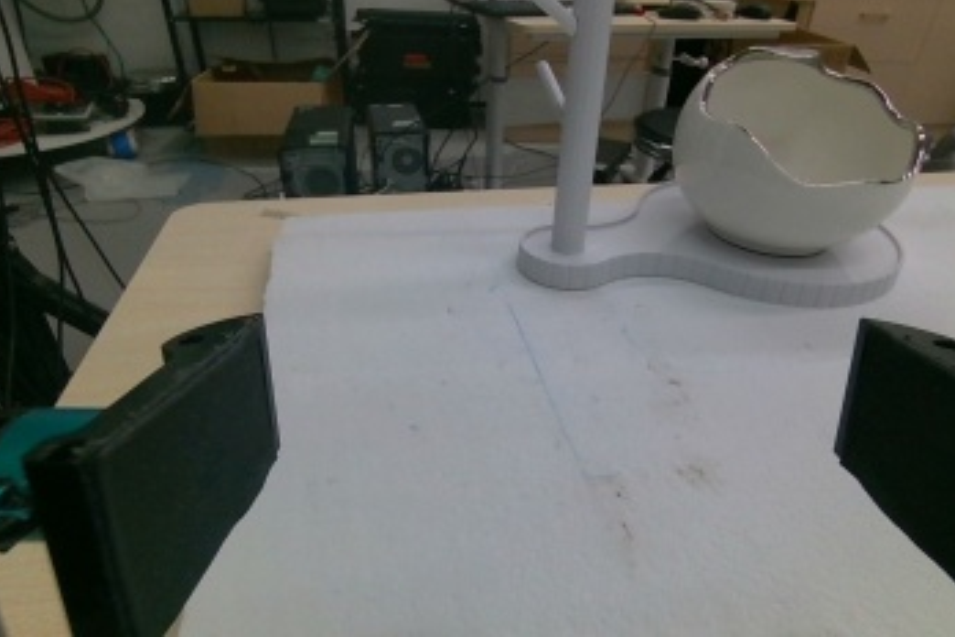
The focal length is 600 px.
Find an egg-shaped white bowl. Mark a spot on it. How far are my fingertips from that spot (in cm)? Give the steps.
Where the fingertips would meet: at (547, 347), depth ≈ 11.4 cm
Egg-shaped white bowl: at (802, 149), depth ≈ 39.6 cm
Ahead = object depth − fingertip depth = 39.6 − 11.4 = 28.2 cm
Right of the fingertips ≈ 19.5 cm
Down from the fingertips ≈ -11.3 cm
Straight-line distance = √(ahead² + right² + down²) = √(28.2² + 19.5² + (-11.3)²) = 36.1 cm
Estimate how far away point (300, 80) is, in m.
2.46
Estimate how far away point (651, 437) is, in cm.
24.7
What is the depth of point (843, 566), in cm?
19.7
